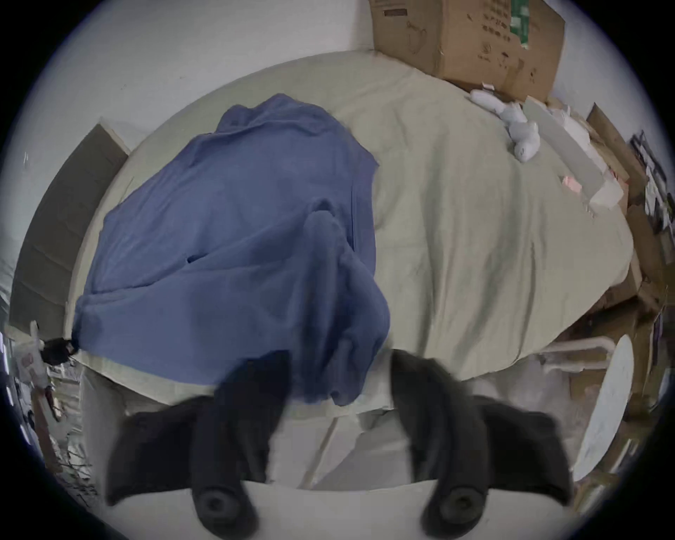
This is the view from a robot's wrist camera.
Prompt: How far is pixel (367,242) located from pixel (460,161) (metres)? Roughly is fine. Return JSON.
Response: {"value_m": 0.17}

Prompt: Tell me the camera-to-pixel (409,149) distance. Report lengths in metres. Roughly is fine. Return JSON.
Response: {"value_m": 0.20}

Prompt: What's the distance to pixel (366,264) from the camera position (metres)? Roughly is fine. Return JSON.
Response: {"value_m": 0.16}

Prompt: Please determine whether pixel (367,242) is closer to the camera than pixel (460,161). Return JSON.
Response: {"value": true}

